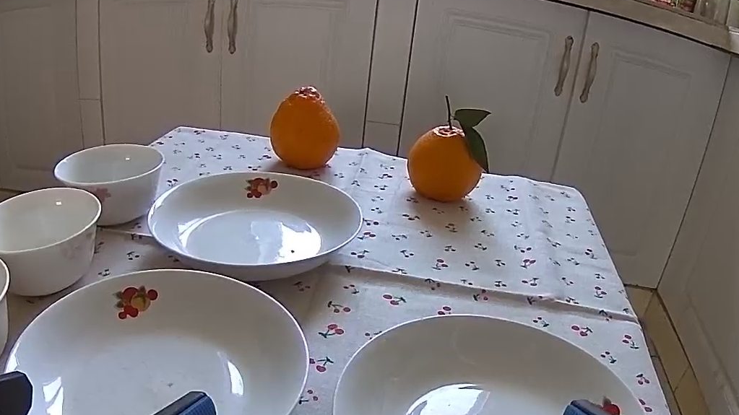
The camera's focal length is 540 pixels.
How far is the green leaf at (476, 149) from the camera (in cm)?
58.7
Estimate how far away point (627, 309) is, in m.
0.453
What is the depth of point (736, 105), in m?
1.006
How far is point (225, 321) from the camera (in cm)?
34.5
